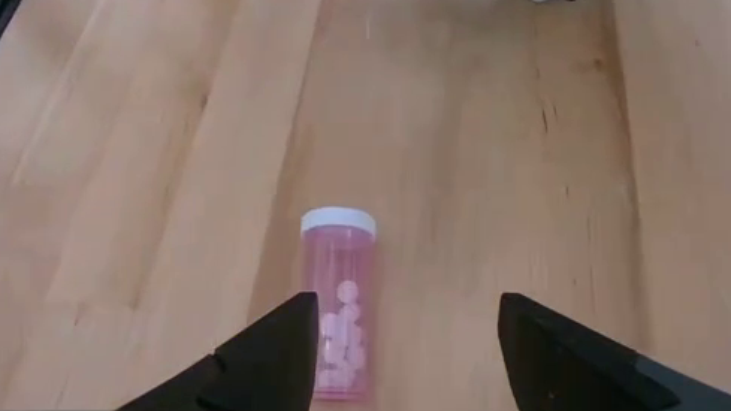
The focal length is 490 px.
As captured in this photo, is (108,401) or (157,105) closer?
(108,401)

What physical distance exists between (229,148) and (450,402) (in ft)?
0.47

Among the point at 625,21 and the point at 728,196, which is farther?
the point at 625,21

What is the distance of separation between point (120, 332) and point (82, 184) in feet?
0.26

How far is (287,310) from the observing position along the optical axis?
0.09m

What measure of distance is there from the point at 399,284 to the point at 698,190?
0.11 m

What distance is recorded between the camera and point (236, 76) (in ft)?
0.78

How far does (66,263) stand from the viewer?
0.678 ft

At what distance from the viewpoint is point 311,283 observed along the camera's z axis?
0.593 ft

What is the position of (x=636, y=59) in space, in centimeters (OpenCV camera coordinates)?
(11.2, -6.1, 20.1)

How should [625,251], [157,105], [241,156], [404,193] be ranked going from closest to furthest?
[625,251] → [404,193] → [241,156] → [157,105]

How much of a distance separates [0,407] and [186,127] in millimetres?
135

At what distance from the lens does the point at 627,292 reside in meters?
0.16

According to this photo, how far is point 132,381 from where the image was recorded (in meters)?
0.18

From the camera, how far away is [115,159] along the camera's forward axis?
229 millimetres

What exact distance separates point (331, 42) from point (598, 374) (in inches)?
8.07

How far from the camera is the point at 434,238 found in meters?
0.18

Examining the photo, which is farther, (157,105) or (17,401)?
(157,105)

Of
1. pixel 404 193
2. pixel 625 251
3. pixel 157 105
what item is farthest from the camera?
pixel 157 105

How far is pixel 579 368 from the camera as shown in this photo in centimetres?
7.2

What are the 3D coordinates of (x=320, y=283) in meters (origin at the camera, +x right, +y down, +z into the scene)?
(-0.017, 0.029, 0.179)

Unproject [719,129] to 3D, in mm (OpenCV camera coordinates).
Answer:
(133, -29, 180)

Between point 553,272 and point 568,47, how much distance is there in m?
0.10
